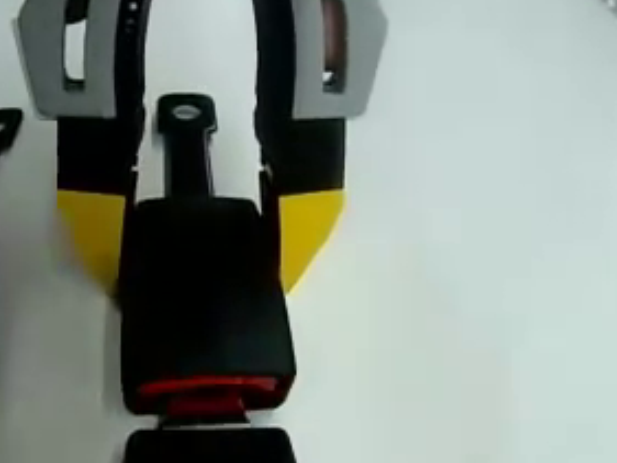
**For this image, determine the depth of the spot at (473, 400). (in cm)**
Its depth is about 16.6cm.

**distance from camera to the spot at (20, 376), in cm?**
Depth: 12.5cm.

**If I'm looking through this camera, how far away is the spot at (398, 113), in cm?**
26.0cm from the camera.

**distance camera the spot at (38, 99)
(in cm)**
Roughly 10.5cm from the viewpoint.

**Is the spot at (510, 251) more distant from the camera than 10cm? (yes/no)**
yes

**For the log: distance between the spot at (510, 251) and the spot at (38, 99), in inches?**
The distance is about 8.3in.

